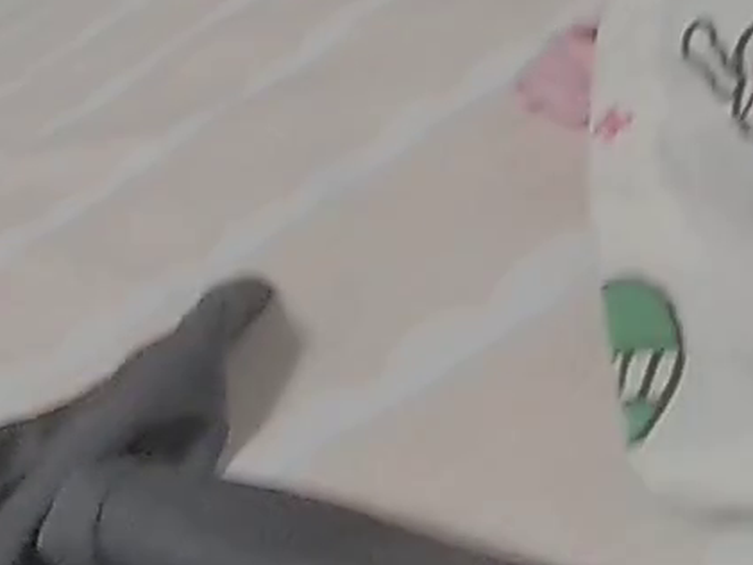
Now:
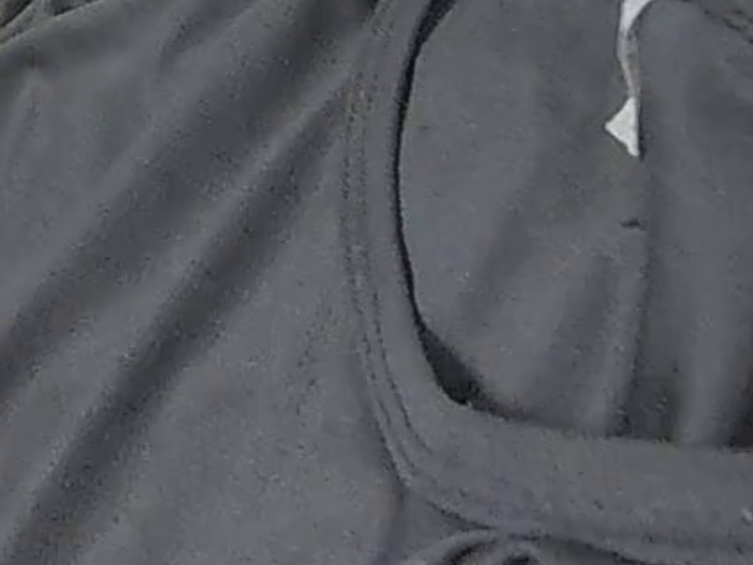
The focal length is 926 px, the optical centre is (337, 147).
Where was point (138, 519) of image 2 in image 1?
out of view
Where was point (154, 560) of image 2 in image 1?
out of view
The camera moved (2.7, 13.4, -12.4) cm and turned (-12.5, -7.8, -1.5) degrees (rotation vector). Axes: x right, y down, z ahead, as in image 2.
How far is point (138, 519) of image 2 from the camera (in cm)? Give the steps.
Match in image 1: out of view, so can't triangulate
Depth by eye ≈ 15.6 cm
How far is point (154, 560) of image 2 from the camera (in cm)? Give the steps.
Match in image 1: out of view, so can't triangulate
Depth by eye ≈ 14.8 cm
